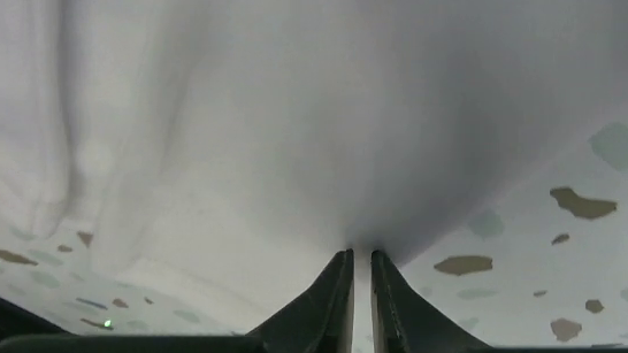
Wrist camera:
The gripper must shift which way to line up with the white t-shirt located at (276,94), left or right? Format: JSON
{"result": "left"}
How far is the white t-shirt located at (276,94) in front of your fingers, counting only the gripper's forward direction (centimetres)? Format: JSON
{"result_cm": 1.2}
